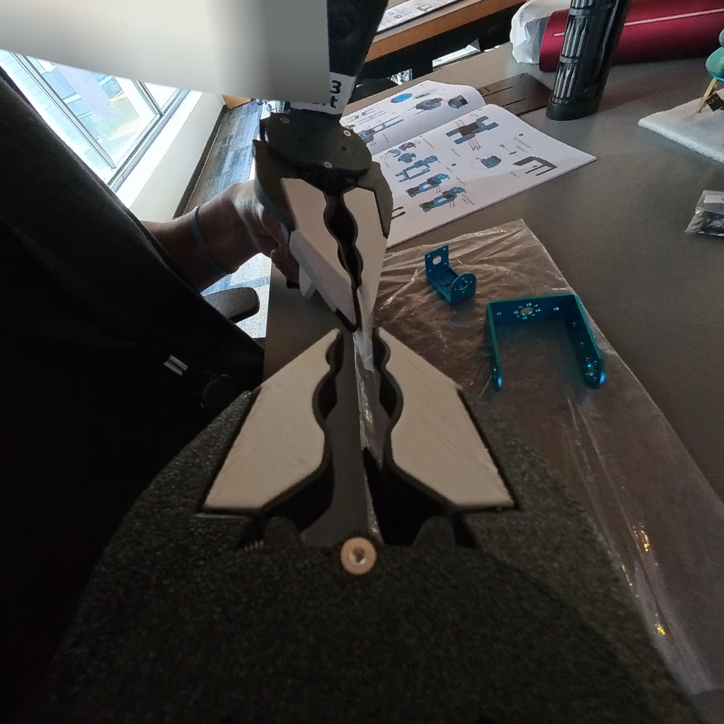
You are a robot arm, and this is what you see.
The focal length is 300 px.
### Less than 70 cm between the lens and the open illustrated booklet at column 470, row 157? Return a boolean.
true

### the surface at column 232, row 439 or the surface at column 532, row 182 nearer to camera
Should be the surface at column 232, row 439.

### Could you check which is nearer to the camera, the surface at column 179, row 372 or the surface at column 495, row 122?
It's the surface at column 179, row 372.

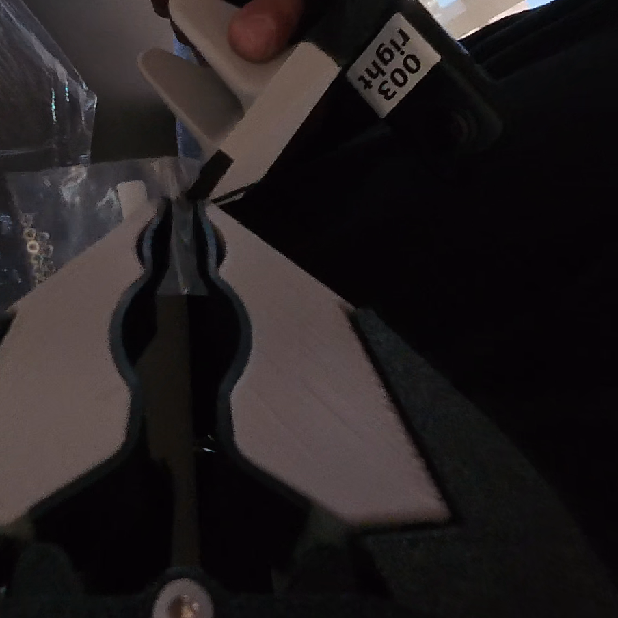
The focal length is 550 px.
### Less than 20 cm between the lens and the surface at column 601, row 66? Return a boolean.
false

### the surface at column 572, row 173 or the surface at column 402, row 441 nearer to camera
Should be the surface at column 402, row 441.

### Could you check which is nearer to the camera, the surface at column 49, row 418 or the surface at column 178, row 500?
It's the surface at column 49, row 418.

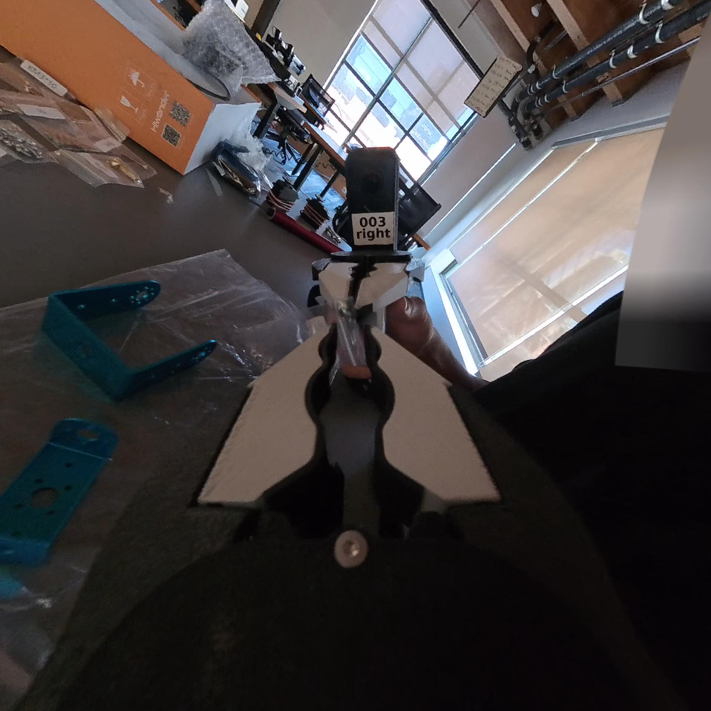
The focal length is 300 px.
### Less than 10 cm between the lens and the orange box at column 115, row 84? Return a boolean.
false

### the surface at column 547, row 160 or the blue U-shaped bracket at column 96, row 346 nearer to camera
Should be the blue U-shaped bracket at column 96, row 346.

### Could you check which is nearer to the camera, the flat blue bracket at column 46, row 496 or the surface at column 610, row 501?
It's the flat blue bracket at column 46, row 496.

